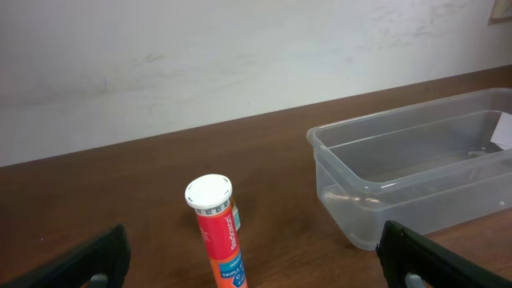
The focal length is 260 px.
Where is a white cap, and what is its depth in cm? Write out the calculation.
Pixel: (209, 190)
Opposite edges: (185, 199), (230, 184)
Apparent span = √((230 − 185)² + (199 − 184)²) = 47 px
Real span ≈ 3.2 cm
Distance from the camera = focal length × real span ÷ apparent span = 260 × 3.2 ÷ 47 = 17.7 cm
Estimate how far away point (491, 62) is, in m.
0.762
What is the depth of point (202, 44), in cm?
54.8
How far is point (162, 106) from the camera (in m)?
0.584
